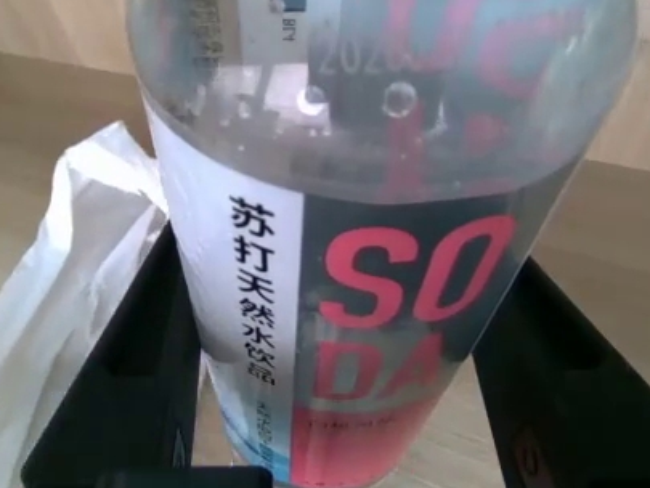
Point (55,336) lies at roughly 44 centimetres from the camera.
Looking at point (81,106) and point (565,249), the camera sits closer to point (565,249).
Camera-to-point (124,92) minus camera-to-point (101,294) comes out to 20 centimetres.
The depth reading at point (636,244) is 48 centimetres.
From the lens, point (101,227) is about 48 centimetres away.
